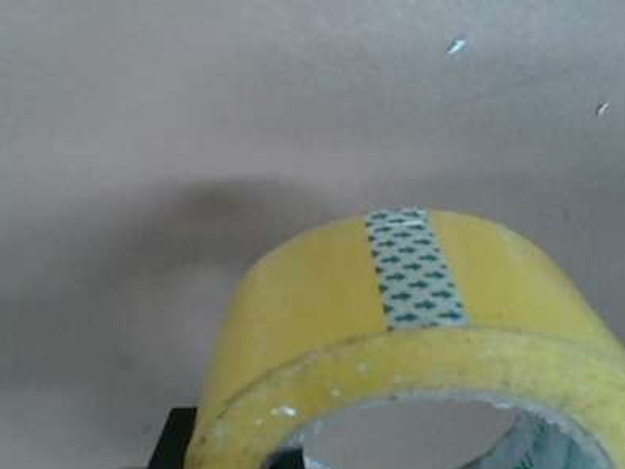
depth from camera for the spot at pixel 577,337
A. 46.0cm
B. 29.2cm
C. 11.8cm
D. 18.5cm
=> C
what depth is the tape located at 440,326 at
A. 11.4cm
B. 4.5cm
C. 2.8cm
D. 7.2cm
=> A
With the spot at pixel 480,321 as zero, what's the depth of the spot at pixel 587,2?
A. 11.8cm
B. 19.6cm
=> A
